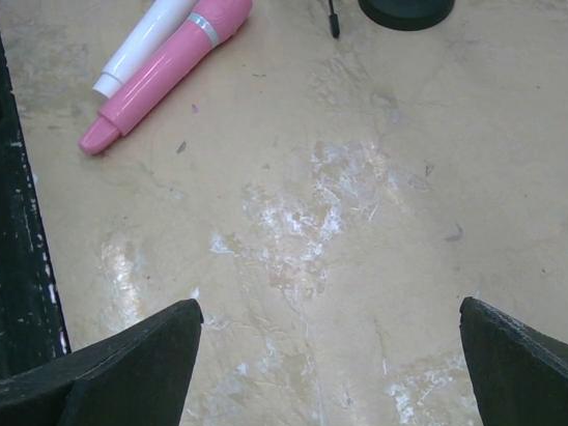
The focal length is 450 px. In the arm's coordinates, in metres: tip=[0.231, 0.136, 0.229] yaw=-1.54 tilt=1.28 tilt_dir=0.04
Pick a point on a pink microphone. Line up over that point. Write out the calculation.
Pink microphone: pixel (216, 20)
Where the gripper would land: (333, 417)
Error right in the picture ≈ -0.119 m
Error up in the picture ≈ 0.371 m
Picture right, in the arm's axes = (cos(yaw), sin(yaw)) = (cos(-1.54), sin(-1.54)) = (0.031, -1.000)
Picture up, in the arm's axes = (-sin(yaw), cos(yaw)) = (1.000, 0.031)
Move = error right * picture right + error up * picture up = -0.119 * (0.031, -1.000) + 0.371 * (1.000, 0.031) = (0.367, 0.131) m
New position = tip + move = (0.231, 0.136) + (0.367, 0.131) = (0.598, 0.267) m
Distance to move = sqrt(0.367^2 + 0.131^2) = 0.390 m
Lined up before the move (within 0.02 m)? 0.390 >= 0.02, so no
